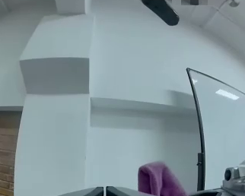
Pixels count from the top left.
The camera sees point x=115, y=155 at a depth of 701mm.
Looking through the camera, point x=183, y=113 is about 929mm away.
Of point x=101, y=65 and point x=26, y=112, the one nearer the lens is point x=26, y=112.
Measured from the camera, point x=171, y=103 is 816mm away.
The camera is separated from point x=48, y=111 by 569mm.
